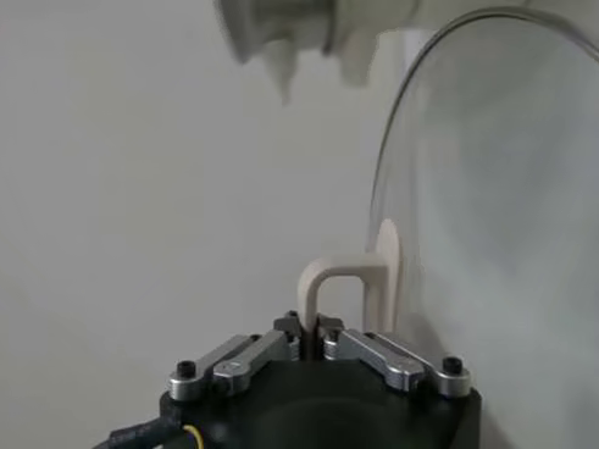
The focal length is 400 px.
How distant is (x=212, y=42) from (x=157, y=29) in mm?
84

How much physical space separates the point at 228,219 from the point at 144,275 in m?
0.180

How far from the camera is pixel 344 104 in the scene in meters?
0.639

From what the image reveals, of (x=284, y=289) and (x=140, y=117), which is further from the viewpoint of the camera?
(x=284, y=289)

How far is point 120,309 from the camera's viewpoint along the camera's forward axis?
27.48 inches

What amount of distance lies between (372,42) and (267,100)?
1.183ft

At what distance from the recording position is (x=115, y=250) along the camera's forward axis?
0.675m

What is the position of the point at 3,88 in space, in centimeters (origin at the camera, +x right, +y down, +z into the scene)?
(-47.0, -21.5, 61.4)

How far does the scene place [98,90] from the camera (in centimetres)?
61.8

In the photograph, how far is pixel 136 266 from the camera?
68.2 cm

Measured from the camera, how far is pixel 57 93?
0.618 meters

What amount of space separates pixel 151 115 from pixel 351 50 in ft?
1.415

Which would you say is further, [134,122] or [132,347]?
[132,347]

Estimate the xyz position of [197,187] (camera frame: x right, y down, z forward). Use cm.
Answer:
(-16.9, -6.1, 65.6)

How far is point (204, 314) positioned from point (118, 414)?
27.0 cm

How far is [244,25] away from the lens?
0.850 feet

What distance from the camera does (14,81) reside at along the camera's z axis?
2.009 feet

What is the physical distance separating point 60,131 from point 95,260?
0.721 feet

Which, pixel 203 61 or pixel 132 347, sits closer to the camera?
pixel 203 61

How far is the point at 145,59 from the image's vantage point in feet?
2.002

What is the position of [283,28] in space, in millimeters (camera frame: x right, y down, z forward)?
(-11, -132, 273)
